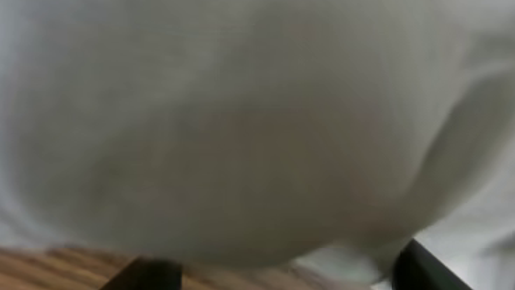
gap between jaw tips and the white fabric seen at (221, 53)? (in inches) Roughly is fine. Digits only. 2
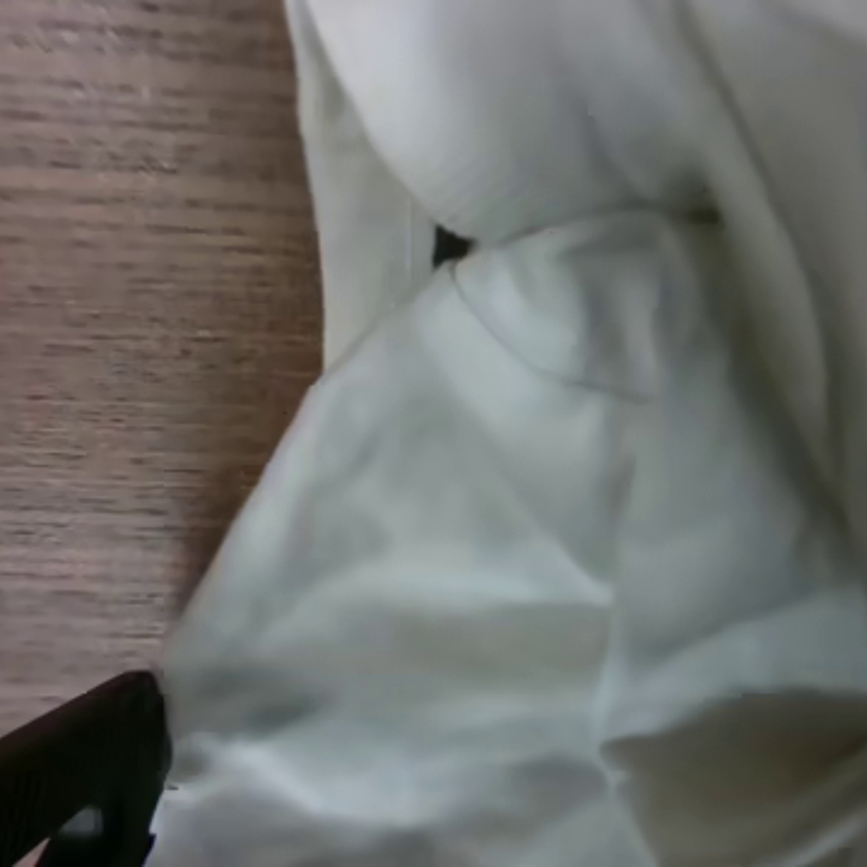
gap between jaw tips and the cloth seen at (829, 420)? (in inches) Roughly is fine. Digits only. 2
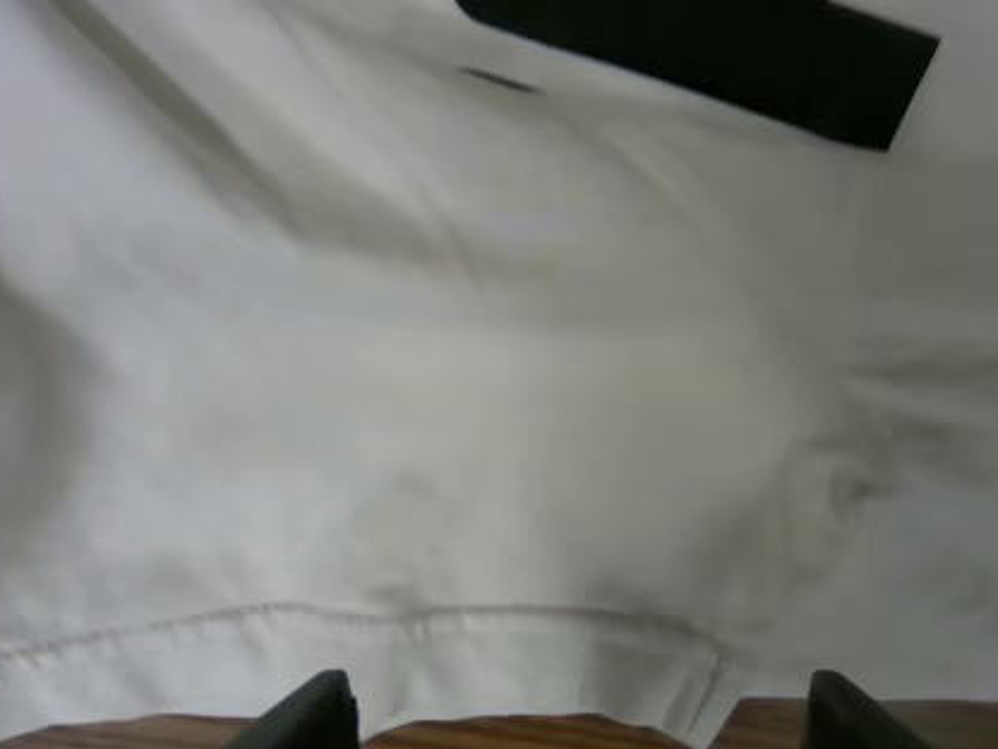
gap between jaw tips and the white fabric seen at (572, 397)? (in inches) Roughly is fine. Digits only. 3
